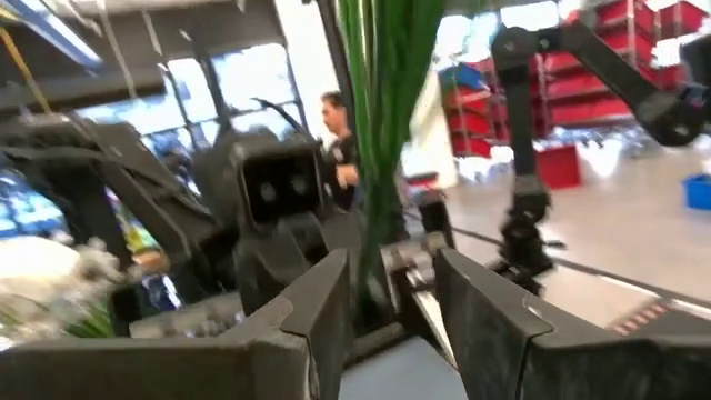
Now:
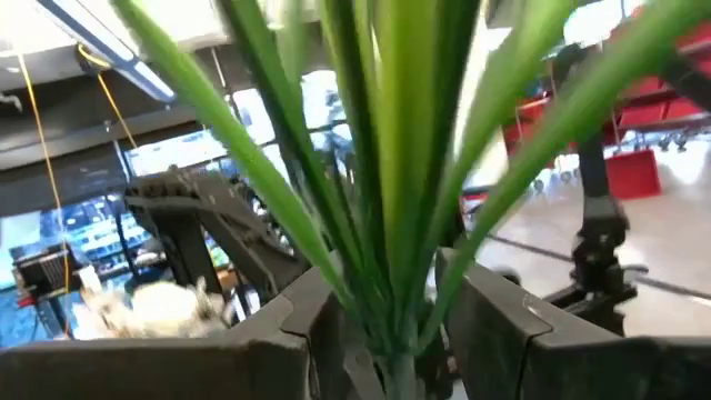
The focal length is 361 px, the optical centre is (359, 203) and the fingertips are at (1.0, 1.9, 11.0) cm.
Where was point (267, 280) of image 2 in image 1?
[180, 242]
